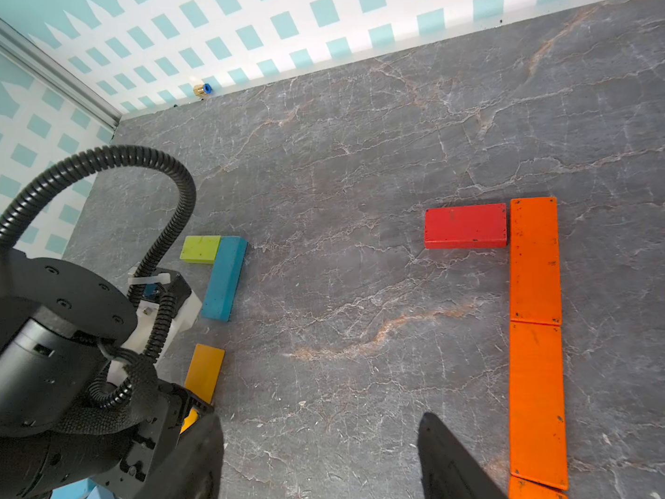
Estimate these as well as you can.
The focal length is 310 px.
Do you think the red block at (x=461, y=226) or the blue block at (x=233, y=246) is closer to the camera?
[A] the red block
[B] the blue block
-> A
